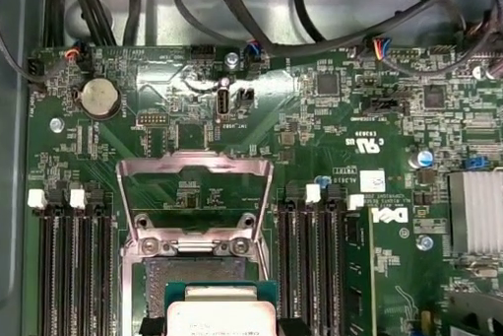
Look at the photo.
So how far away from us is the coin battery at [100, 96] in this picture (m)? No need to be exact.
0.20 meters
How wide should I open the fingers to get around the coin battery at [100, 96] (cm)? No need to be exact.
2 centimeters
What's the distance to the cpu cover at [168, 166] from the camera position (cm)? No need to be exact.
21 centimeters
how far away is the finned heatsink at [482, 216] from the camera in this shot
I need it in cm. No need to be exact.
19 centimeters
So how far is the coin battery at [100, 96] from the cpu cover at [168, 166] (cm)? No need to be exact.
5 centimeters
